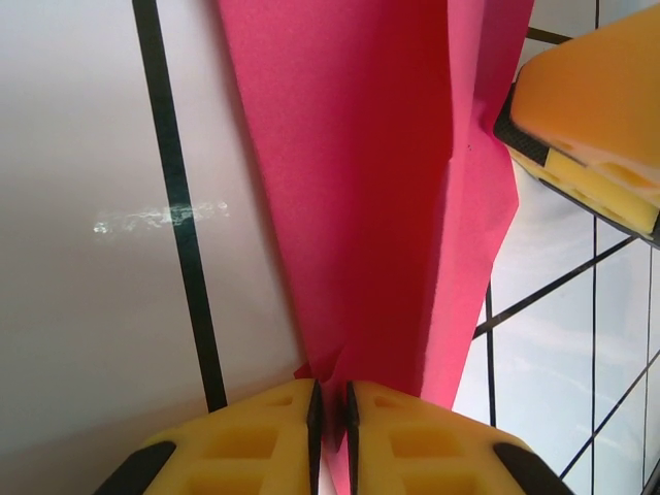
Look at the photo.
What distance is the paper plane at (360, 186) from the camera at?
96 mm
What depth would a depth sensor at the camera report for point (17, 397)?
61 mm
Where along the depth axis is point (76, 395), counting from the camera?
66 mm
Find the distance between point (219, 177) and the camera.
78 mm
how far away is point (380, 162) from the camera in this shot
98 mm
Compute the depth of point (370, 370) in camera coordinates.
102 mm
